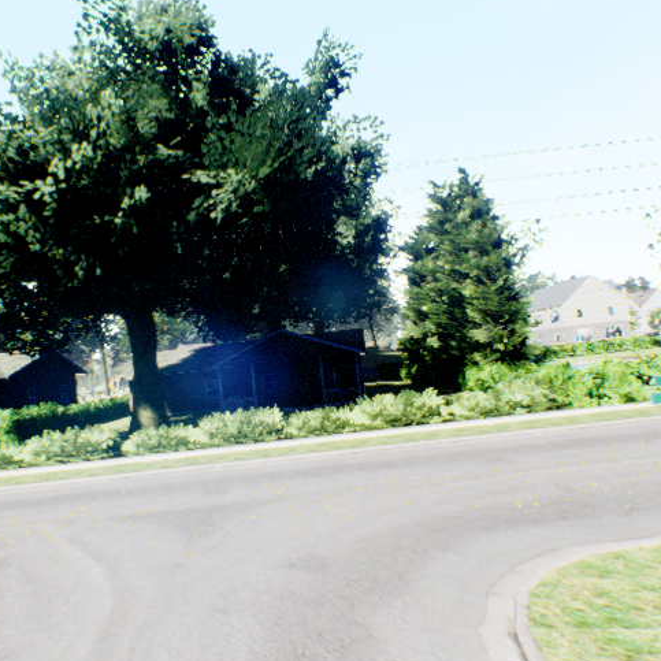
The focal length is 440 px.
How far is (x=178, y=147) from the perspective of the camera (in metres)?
22.5

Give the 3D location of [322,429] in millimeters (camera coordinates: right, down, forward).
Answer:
(-448, 4301, 19166)

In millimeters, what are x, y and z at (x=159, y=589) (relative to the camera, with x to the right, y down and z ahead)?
(-2739, 4112, 6728)

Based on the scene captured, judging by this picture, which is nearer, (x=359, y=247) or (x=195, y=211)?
(x=195, y=211)

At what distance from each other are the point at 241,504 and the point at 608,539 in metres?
7.45

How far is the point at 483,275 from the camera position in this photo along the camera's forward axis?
1268 inches

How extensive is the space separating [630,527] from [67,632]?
8960mm

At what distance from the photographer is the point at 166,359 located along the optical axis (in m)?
39.5

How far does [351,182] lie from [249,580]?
68.2 feet

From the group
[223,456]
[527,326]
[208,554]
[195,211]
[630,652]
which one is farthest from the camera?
[527,326]

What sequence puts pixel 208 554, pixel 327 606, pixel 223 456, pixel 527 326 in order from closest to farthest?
1. pixel 327 606
2. pixel 208 554
3. pixel 223 456
4. pixel 527 326

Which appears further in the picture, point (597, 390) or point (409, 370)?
point (409, 370)

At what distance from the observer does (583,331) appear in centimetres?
7999

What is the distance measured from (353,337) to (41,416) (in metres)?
24.5

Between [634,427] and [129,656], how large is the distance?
53.9 ft

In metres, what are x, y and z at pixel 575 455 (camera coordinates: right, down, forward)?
(6.67, 3.44, 12.83)

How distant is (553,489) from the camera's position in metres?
10.2

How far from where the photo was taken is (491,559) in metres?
7.06

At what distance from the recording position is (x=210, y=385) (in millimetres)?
46759

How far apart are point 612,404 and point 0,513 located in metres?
23.2

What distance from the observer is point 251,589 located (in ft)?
21.5

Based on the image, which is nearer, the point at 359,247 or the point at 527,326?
the point at 359,247

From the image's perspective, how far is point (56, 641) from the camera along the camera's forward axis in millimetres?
5498
